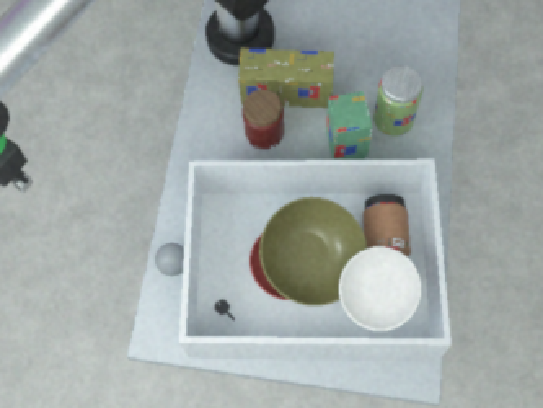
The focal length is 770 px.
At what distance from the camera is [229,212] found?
1.367m

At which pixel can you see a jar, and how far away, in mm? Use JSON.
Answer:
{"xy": [263, 119], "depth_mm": 1322}

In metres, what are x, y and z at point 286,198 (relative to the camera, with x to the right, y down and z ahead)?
(0.026, -0.010, 1.374)

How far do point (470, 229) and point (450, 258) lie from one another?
3.83 inches

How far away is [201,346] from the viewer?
119.0 centimetres

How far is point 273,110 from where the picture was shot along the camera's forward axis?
1.329 metres

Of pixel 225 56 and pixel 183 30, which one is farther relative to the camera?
pixel 183 30

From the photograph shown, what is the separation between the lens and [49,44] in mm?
1056

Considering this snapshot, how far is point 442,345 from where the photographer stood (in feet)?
3.784

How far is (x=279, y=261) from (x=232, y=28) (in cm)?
45.0

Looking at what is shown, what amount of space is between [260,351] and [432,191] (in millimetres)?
372

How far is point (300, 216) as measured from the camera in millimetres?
1276

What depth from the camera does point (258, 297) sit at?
130.7 centimetres

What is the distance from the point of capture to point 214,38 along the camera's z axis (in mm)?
1470

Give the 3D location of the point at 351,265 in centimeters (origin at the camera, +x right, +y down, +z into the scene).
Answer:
(12.4, 9.5, 121.8)

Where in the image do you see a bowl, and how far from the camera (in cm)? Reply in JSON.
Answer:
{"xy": [380, 289], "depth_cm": 121.8}

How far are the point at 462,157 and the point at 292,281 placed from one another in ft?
3.258

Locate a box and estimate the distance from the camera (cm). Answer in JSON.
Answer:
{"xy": [348, 126], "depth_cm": 129.0}
